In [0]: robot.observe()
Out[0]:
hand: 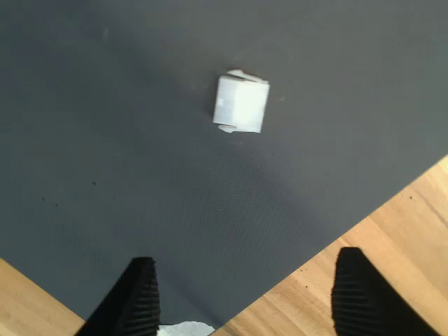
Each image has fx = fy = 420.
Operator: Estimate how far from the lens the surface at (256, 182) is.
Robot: 23.4 cm.
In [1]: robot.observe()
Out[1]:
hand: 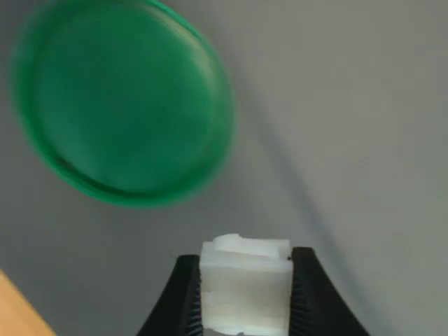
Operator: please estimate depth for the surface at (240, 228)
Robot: 20.7 cm.
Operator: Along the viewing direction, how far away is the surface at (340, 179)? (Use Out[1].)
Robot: 19.9 cm.
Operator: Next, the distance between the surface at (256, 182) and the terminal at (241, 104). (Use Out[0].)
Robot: 4.8 cm.
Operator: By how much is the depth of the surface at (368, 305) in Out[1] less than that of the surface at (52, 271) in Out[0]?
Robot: 3.6 cm.
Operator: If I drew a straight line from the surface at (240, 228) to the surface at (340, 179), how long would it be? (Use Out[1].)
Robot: 5.2 cm.
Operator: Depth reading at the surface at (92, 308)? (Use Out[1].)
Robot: 22.1 cm.
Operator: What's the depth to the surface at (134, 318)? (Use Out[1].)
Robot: 22.4 cm.
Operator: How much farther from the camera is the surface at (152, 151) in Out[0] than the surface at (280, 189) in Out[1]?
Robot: 3.3 cm.
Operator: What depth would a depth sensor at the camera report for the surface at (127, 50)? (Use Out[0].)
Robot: 20.9 cm.
